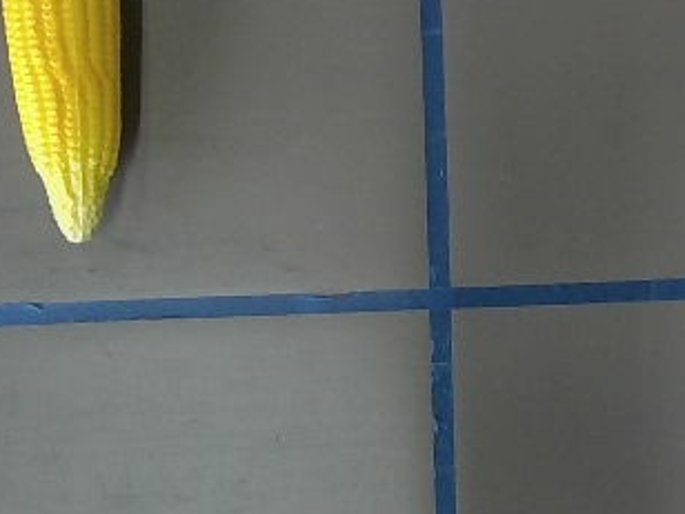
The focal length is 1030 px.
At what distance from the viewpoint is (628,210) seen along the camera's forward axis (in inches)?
18.41

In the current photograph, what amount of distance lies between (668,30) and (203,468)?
0.961 feet

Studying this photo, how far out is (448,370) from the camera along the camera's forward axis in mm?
477

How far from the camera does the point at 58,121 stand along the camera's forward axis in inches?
17.24

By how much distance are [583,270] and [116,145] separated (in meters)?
0.218

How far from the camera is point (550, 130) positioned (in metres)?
0.467

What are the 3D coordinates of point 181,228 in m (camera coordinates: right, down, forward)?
(-0.075, -0.013, 0.478)

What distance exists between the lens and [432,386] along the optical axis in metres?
0.478

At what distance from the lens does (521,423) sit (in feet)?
1.565

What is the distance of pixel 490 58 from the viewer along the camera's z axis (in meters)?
0.465

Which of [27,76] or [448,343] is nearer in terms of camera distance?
[27,76]

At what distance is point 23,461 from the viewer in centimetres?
48.9

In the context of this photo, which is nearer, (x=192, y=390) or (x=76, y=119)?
(x=76, y=119)

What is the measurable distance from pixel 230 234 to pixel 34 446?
138 mm

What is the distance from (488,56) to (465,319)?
120mm

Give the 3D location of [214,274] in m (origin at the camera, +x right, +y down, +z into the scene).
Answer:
(-0.059, 0.008, 0.479)

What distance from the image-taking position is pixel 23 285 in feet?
1.587

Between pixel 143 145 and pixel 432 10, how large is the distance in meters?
0.146

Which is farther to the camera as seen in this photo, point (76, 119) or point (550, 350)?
point (550, 350)

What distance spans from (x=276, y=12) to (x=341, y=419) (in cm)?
19.0

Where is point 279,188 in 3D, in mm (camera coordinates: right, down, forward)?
(-29, -32, 475)
